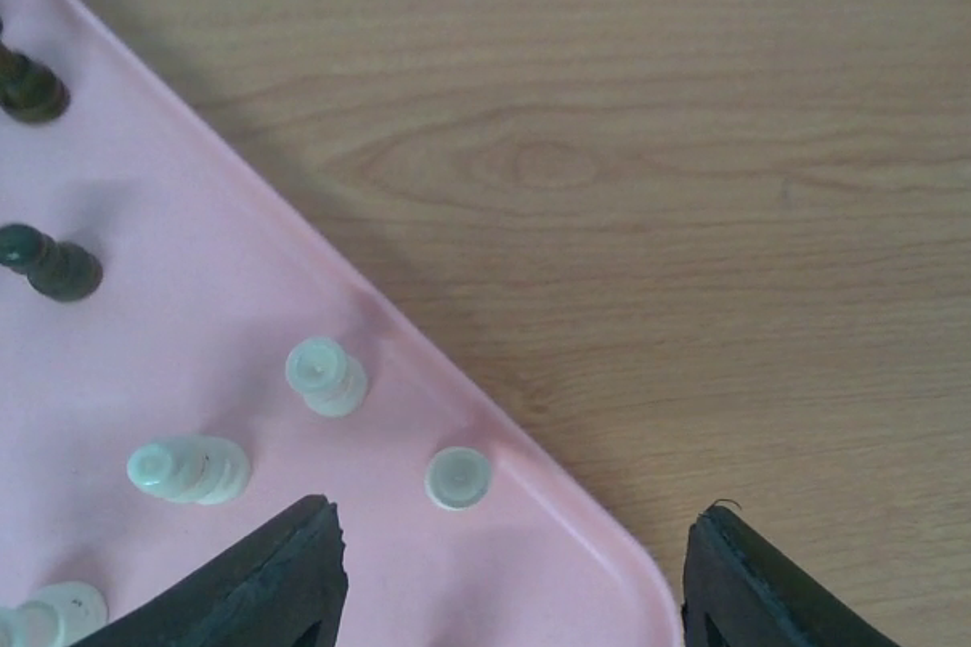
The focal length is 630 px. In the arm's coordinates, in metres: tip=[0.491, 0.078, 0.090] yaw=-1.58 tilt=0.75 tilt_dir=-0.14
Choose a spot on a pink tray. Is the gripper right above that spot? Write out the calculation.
Pink tray: at (530, 581)
Where the gripper would land: (488, 525)
Error right in the image ~ 0.011 m
Error up in the image ~ -0.014 m
Image right, in the arm's axes = (cos(yaw), sin(yaw)) = (cos(-1.58), sin(-1.58)) = (-0.009, -1.000)
Image up, in the arm's axes = (-sin(yaw), cos(yaw)) = (1.000, -0.009)
Move = error right * image right + error up * image up = 0.011 * (-0.009, -1.000) + (-0.014) * (1.000, -0.009) = (-0.014, -0.011) m
Goal = tip + move = (0.491, 0.078) + (-0.014, -0.011) = (0.477, 0.067) m
Distance to move = sqrt((-0.014)**2 + (-0.011)**2) = 0.018 m
Lined up (within 0.02 m)? 0.018 < 0.02, so yes
